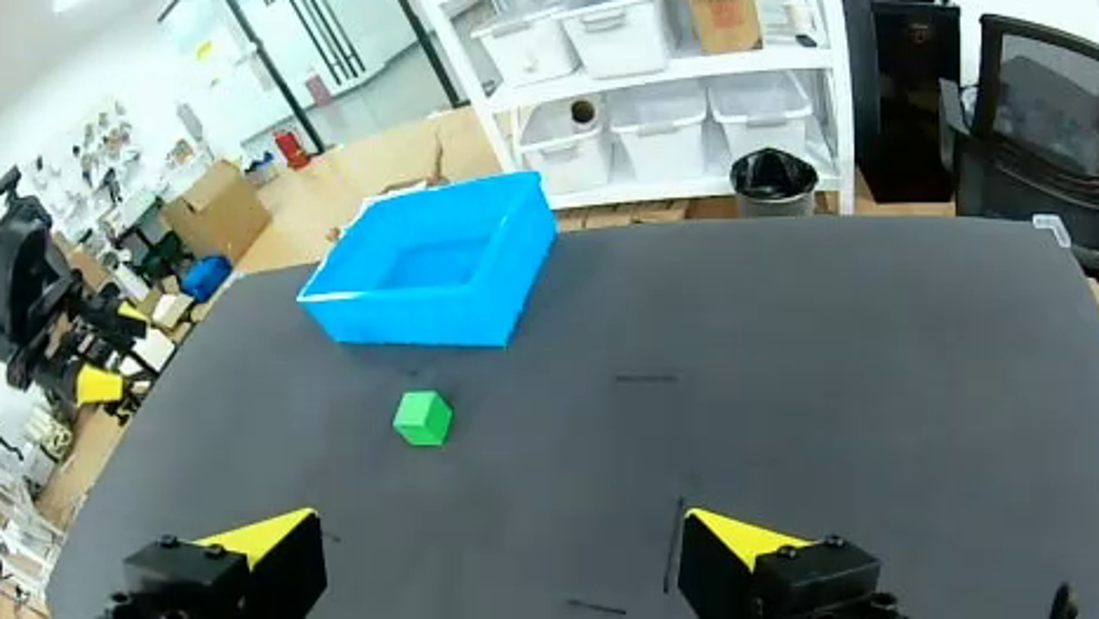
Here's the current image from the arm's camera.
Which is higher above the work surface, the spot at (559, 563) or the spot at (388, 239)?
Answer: the spot at (388, 239)
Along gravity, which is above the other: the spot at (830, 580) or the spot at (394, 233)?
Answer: the spot at (830, 580)
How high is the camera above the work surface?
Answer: 10.9 in
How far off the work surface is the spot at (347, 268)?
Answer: 1.7 in
